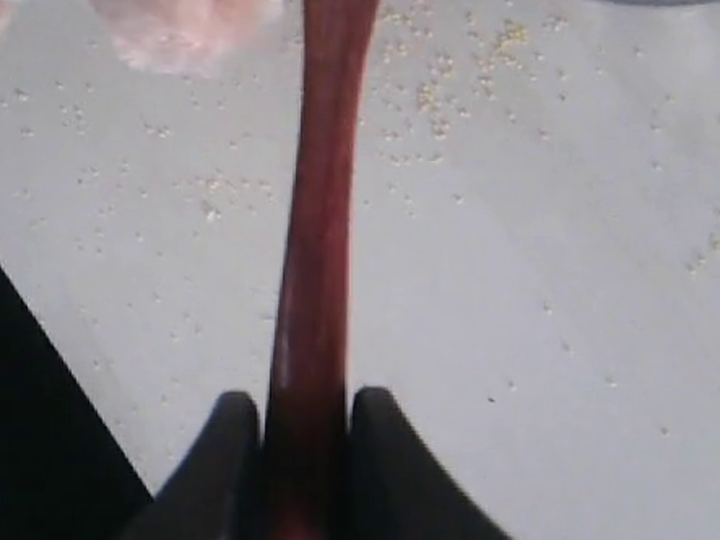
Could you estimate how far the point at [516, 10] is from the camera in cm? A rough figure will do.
Along the camera's viewing axis, the point at [516, 10] is 25cm out.
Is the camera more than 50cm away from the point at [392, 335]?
no
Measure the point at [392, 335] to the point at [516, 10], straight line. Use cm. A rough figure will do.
The segment joining the point at [392, 335] and the point at [516, 10] has a length of 12cm.
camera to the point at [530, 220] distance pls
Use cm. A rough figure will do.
Seen from the camera, the point at [530, 220] lies at a depth of 26cm.
